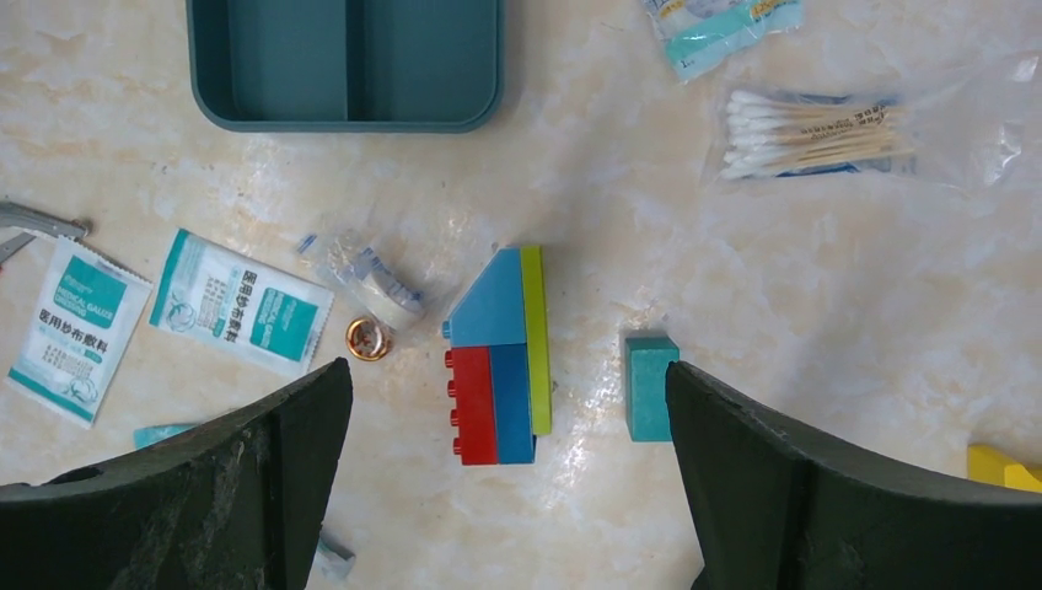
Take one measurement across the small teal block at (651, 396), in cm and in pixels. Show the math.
True size ≈ 5.4 cm
Opposite edges: (651, 337), (651, 440)
Size in pixels = 440 - 337 = 103 px
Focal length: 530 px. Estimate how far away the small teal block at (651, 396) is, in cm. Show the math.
Depth = focal length * true size / size in pixels = 530 * 5.4 / 103 = 27.8 cm
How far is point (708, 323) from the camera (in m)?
0.291
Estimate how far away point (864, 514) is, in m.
0.065
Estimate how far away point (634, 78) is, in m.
0.274
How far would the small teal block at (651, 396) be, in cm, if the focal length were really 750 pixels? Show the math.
Depth = focal length * true size / size in pixels = 750 * 5.4 / 103 = 39.3 cm
